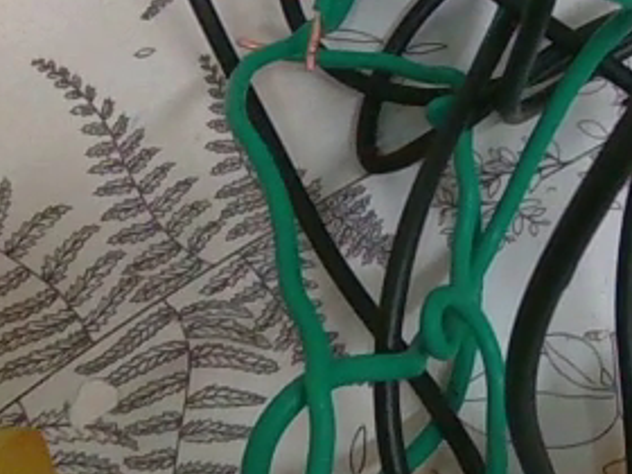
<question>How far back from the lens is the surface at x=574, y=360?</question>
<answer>5.1 inches</answer>
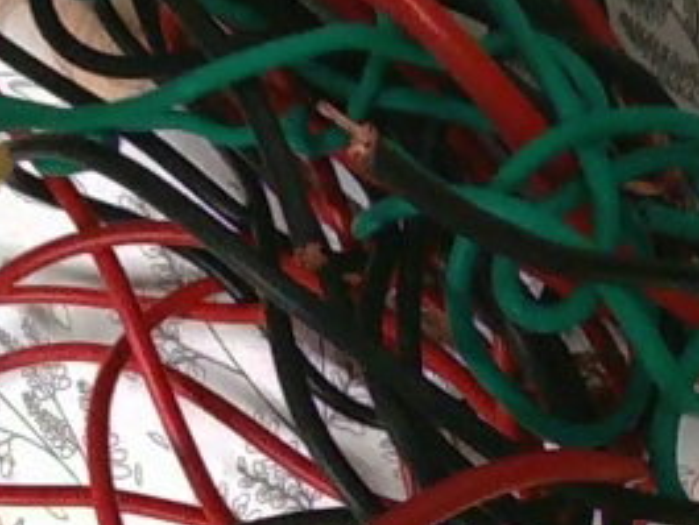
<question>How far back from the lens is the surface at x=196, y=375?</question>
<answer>6.9 inches</answer>
